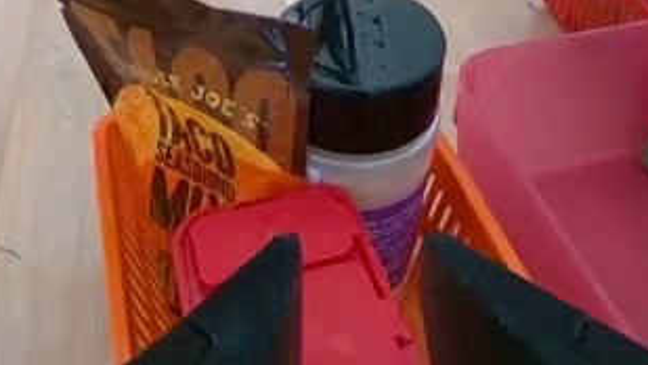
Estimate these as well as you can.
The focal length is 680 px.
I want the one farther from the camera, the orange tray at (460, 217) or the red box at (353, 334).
orange tray
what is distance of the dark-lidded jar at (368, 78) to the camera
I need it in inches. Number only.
6.4
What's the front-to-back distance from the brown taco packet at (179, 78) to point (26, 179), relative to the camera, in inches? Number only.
4.3
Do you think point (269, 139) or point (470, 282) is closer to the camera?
point (470, 282)
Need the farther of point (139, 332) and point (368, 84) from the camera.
point (139, 332)
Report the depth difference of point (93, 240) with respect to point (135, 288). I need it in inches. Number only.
2.7
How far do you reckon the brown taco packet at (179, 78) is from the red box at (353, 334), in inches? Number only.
3.1
